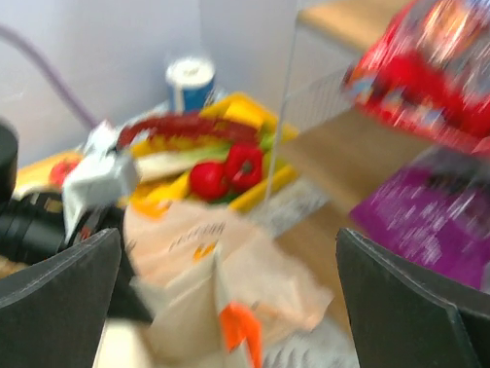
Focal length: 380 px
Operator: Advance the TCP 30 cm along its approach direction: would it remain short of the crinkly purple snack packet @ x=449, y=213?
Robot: no
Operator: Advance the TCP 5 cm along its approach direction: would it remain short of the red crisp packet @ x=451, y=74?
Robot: yes
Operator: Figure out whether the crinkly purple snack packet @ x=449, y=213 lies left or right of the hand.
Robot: right
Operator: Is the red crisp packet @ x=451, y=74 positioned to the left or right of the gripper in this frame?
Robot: right
